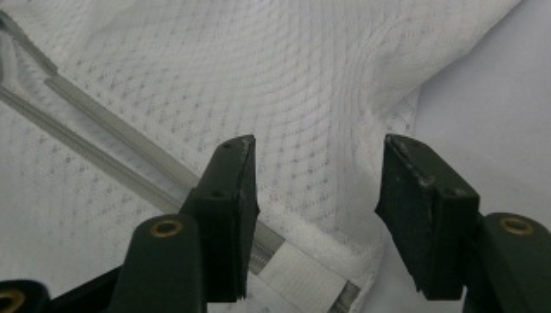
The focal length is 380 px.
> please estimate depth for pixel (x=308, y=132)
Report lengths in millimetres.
I'd estimate 149 mm.
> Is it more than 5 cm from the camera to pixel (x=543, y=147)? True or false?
true
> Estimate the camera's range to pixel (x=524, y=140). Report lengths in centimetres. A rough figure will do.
12 cm.
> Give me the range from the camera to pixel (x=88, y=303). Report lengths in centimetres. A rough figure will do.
The camera is 6 cm from pixel (x=88, y=303).
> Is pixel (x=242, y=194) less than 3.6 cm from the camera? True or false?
false
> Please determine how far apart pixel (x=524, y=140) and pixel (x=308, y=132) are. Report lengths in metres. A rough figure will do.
I'd say 0.08 m.
